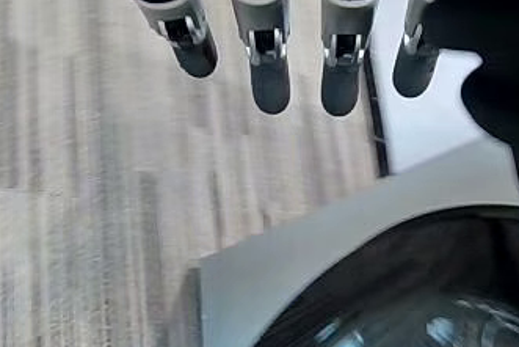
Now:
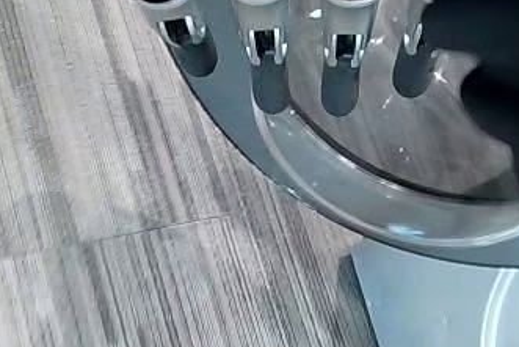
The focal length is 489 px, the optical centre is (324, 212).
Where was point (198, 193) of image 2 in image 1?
[51, 167]
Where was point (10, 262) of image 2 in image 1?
out of view
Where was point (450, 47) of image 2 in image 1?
on the gripper
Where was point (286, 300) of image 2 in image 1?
[117, 297]
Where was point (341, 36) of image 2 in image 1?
on the gripper
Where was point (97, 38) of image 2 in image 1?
out of view
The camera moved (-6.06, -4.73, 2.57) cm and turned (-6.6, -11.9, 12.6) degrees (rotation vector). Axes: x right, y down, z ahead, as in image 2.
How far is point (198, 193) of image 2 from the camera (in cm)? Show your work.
Match in image 1: (51, 167)
Lens distortion: small
Corrected for the turn = (51, 167) rotated by (6.6, 11.9, -12.6) degrees = (161, 162)
Shift in x = 161 - 198 = -37 px
Pixels from centre = 161 - 324 = -163 px
Depth = (focal length · move right - pixels from centre · move ahead) / shift = (489 · (-6.06) - (-163) · 2.57) / (-37) = (-2963.34 - (-418.91)) / (-37) = -2544.43 / (-37) = 68.8 cm
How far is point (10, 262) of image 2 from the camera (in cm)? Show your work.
Match in image 1: out of view, so can't triangulate
Depth by eye ≈ 56.6 cm
